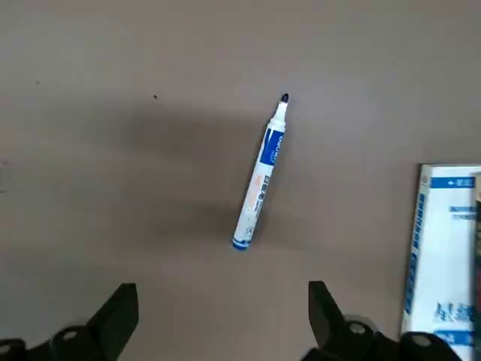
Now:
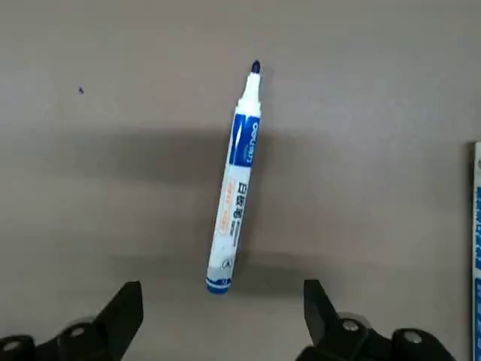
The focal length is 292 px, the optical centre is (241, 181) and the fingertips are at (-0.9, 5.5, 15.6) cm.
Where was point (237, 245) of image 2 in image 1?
[258, 216]
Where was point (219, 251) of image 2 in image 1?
[245, 221]
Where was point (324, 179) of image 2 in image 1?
[323, 179]
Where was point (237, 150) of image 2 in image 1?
[266, 153]
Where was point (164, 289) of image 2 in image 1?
[201, 244]
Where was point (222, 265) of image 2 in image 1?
[246, 230]
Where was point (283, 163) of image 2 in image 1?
[296, 165]
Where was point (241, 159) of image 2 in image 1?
[268, 159]
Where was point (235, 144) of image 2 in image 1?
[265, 149]
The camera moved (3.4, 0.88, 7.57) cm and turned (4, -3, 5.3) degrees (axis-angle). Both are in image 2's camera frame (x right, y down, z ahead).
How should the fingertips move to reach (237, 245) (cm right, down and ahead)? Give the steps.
Match in image 1: (258, 216)
Lens distortion: small
Corrected for the turn = (258, 216) rotated by (-4, 3, -5.3) degrees = (278, 235)
Disparity in x = 278 − 237 = 41 px
Pixels from centre = 278 − 241 = 37 px
Depth = (focal length × move right − pixels from centre × move ahead) ÷ disparity = (292 × 3.4 − 37 × 7.57) ÷ 41 = (992.8 − 280.09) ÷ 41 = 712.71 ÷ 41 = 17.4 cm
Right of the camera = (x − centre x) × depth ÷ focal length = (237 − 241) × 17.4 ÷ 292 = -0.2 cm
Down from the camera = (y − centre y) × depth ÷ focal length = (245 − 181) × 17.4 ÷ 292 = 3.8 cm
Offset = (right, down, depth) − fingertips = (-0.2, 3.8, 17.4) − (-0.9, 5.5, 15.6) = (0.7, -1.7, 1.8) cm
Between the fingers? no
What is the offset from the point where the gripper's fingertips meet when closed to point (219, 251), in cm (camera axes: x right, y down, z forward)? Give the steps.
Match in image 1: (245, 221)
Lens distortion: small
Corrected for the turn = (245, 221) rotated by (-4, 3, -5.3) degrees = (265, 241)
Disparity in x = 265 − 219 = 46 px
Pixels from centre = 265 − 241 = 24 px
Depth = (focal length × move right − pixels from centre × move ahead) ÷ disparity = (292 × 3.4 − 24 × 7.57) ÷ 46 = (992.8 − 181.68) ÷ 46 = 811.12 ÷ 46 = 17.6 cm
Right of the camera = (x − centre x) × depth ÷ focal length = (219 − 241) × 17.6 ÷ 292 = -1.3 cm
Down from the camera = (y − centre y) × depth ÷ focal length = (251 − 181) × 17.6 ÷ 292 = 4.2 cm
Offset = (right, down, depth) − fingertips = (-1.3, 4.2, 17.6) − (-0.9, 5.5, 15.6) = (-0.4, -1.3, 2.0) cm
Between the fingers? no
